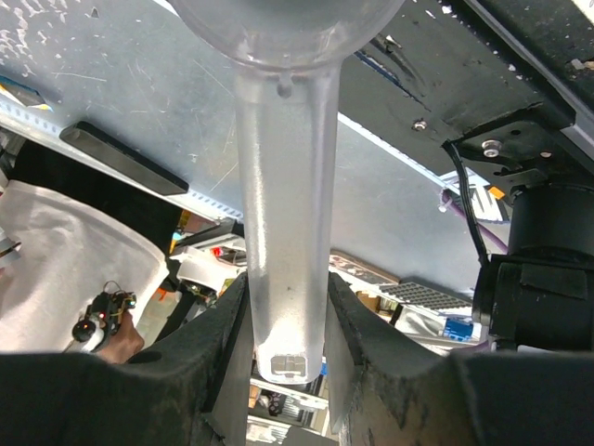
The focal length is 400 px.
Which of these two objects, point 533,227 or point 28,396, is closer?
point 28,396

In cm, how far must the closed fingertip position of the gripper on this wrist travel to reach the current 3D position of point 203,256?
78.9

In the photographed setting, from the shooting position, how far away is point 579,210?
28.7 cm

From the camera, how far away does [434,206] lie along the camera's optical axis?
0.429m

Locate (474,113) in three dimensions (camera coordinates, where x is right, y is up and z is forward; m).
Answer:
(0.124, 0.076, 0.282)

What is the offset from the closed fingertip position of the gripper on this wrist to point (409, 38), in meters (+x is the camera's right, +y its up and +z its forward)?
(0.070, 0.130, 0.092)

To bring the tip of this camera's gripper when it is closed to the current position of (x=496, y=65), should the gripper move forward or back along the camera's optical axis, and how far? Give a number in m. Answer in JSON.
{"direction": "forward", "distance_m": 0.091}

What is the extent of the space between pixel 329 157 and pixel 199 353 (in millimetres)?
55

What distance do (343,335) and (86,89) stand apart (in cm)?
42.4

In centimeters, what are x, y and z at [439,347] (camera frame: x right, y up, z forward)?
(42.8, -37.3, 120.4)

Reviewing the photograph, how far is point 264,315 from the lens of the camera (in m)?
0.125

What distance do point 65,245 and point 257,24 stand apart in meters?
0.837

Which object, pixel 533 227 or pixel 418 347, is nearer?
pixel 418 347

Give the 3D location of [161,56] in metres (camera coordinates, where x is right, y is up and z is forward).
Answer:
(-0.109, 0.134, 0.320)

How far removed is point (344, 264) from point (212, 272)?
37.2 cm

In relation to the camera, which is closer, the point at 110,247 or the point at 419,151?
the point at 419,151

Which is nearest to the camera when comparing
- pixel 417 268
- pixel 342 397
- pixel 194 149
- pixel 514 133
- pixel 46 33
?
pixel 342 397

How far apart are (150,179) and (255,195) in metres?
0.511

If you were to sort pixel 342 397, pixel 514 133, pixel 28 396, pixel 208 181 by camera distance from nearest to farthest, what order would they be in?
pixel 28 396
pixel 342 397
pixel 514 133
pixel 208 181

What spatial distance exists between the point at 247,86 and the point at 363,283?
2.483ft

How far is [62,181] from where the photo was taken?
811 mm

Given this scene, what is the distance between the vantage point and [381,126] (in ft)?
1.057

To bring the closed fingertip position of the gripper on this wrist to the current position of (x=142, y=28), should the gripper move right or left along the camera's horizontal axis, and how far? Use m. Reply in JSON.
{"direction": "left", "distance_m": 0.112}

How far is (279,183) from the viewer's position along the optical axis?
10.1 centimetres

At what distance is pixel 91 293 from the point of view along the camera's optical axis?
80.0cm

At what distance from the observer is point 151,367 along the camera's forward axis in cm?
4.0

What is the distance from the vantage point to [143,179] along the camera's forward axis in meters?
0.578
